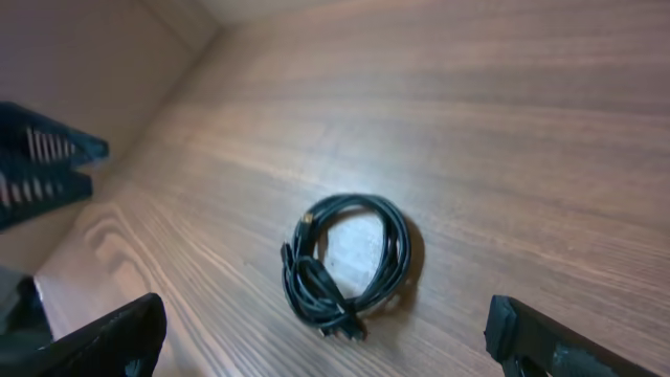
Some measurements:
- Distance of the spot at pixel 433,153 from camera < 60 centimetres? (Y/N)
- Y.
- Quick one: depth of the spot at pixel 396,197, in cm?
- Approx. 36.5 centimetres.
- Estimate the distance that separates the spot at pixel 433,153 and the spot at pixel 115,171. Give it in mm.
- Approx. 799 millimetres.
